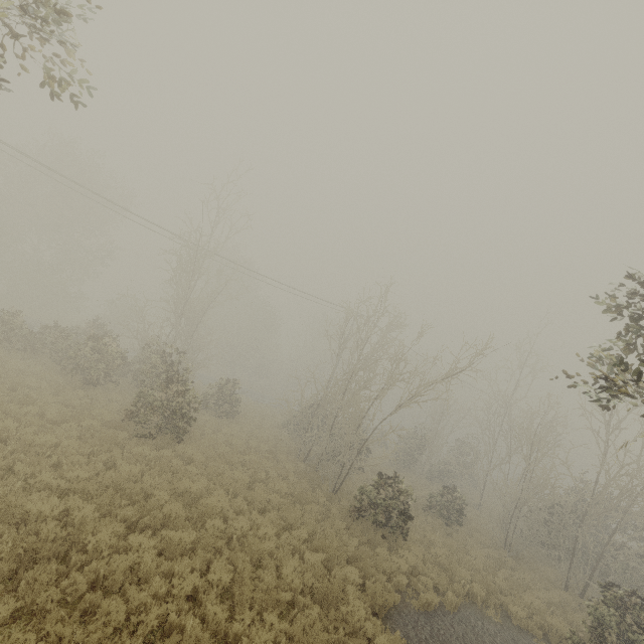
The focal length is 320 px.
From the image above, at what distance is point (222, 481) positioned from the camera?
468 inches

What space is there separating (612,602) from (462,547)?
586 centimetres

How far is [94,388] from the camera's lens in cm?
1673

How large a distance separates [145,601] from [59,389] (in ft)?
40.3

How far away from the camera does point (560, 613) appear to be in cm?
1281

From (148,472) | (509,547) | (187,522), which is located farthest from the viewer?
(509,547)

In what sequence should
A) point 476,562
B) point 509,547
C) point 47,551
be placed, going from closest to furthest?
point 47,551, point 476,562, point 509,547

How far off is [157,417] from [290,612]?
980 cm

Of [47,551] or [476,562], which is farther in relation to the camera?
[476,562]

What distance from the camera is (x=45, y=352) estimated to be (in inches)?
732

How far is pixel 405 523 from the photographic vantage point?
1293 centimetres

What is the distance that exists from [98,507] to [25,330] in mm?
15646

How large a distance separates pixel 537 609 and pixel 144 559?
1391cm

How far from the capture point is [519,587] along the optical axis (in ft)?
42.7

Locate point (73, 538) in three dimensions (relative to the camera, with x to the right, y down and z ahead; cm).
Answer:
(-513, 449, 666)

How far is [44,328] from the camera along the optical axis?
19.7 m

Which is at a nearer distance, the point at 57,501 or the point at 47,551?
the point at 47,551

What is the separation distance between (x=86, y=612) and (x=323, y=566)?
6.51m

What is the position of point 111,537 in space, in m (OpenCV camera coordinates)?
(-4.80, 4.92, 7.34)

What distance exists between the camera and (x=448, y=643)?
8.77 m

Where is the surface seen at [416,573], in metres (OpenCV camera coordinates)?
(3.41, 9.09, 11.66)

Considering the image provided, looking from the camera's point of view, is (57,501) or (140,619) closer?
(140,619)
